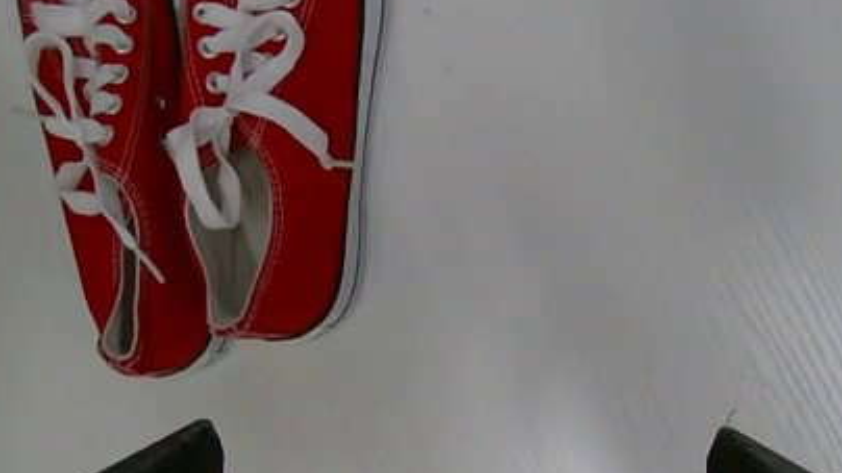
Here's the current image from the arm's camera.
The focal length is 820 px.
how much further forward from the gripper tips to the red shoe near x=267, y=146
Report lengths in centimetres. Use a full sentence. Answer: The forward distance from the fingertips along the tool axis to the red shoe near x=267, y=146 is 20 centimetres.
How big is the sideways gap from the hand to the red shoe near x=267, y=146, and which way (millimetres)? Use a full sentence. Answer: The lateral shift required before the jaws line up with the red shoe near x=267, y=146 is 85 millimetres left.
